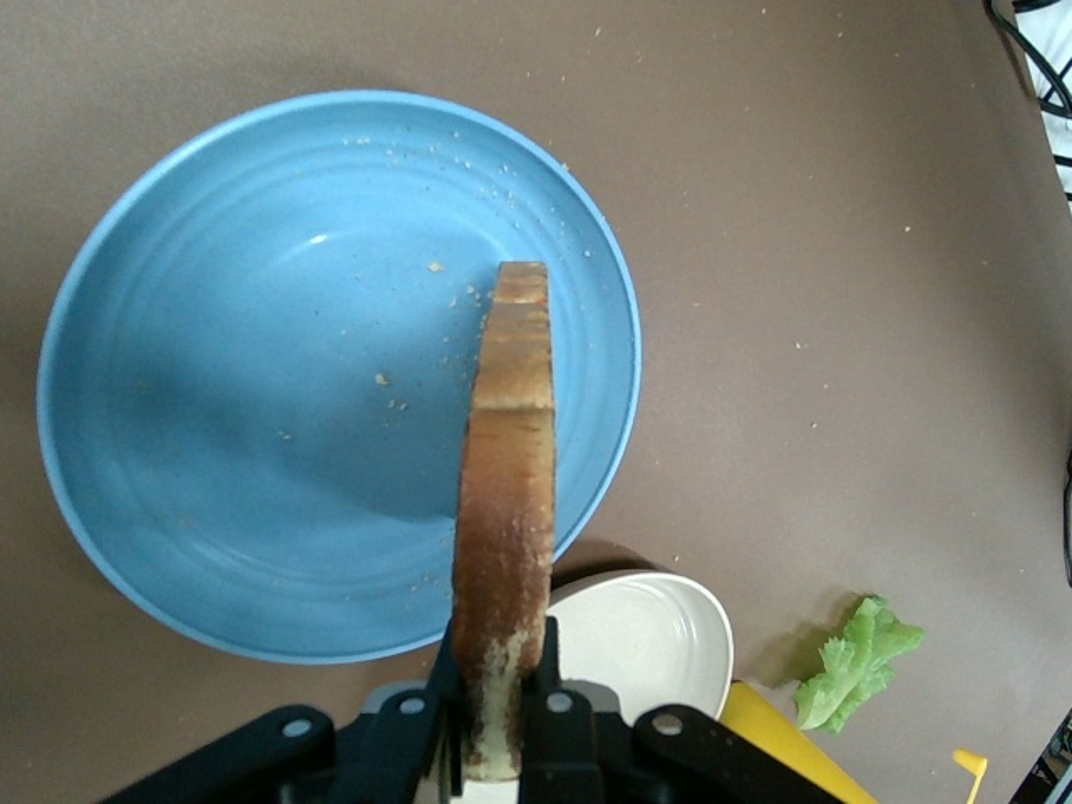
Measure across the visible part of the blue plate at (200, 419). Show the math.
True span ≈ 19.1 cm
Edge pixels: (81, 547), (592, 202)
Apparent span = sqrt((592 - 81)^2 + (547 - 202)^2) = 617 px
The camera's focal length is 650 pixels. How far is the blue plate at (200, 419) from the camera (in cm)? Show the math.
Distance = focal length * true span / apparent span = 650 * 19.1 / 617 = 20.1 cm
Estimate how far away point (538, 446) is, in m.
0.117
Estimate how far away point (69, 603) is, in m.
0.213
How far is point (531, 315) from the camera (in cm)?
15.9
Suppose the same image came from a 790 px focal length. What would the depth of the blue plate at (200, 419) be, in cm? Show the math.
Distance = focal length * true span / apparent span = 790 * 19.1 / 617 = 24.5 cm
